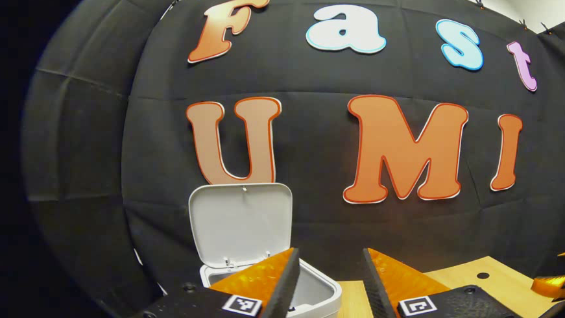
Distance of pixel (165, 189) from the lens?
(A) 13 inches
(B) 25 inches
(C) 18 inches
(B) 25 inches

distance pixel (296, 52) and pixel (241, 240)
(A) 22 inches
(B) 45 inches
(C) 11 inches
(A) 22 inches

How far off is pixel (325, 119) from whoever took this picture?
(A) 29 inches
(B) 20 inches
(C) 40 inches
(D) 15 inches
(B) 20 inches

distance from pixel (325, 119) to pixel (321, 204)?
(A) 10 inches
(B) 47 inches
(C) 22 inches
(D) 5 inches
(A) 10 inches

how far away is pixel (374, 220) from pixel (501, 98)
(A) 16 inches
(B) 26 inches
(B) 26 inches

How far away does pixel (296, 52) sit from the point where this was shot?
(A) 11 inches
(B) 21 inches
(B) 21 inches

Say the depth of pixel (501, 98).
(A) 14 inches
(B) 10 inches
(A) 14 inches

What is the depth value of pixel (241, 240)?
(A) 31 inches
(B) 15 inches
(C) 22 inches
(B) 15 inches

